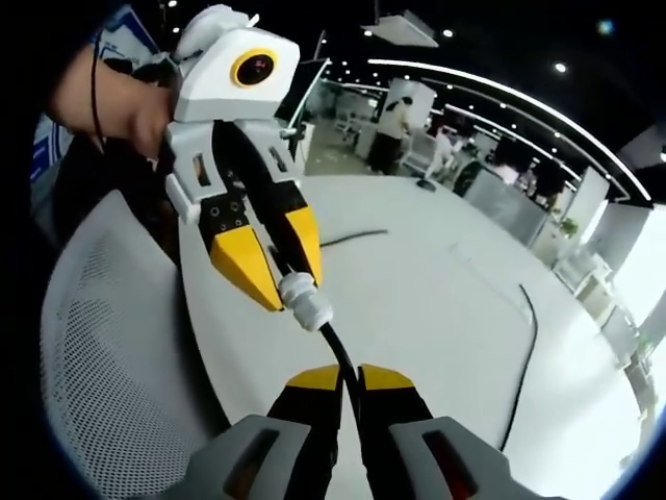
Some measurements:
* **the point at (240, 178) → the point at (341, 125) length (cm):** 506.2
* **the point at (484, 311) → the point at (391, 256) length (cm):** 23.0
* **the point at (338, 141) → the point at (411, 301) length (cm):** 484.9
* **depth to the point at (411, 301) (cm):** 35.3
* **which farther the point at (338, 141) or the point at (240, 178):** point at (338, 141)
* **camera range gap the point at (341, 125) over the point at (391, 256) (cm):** 383.4
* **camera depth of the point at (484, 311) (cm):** 37.4
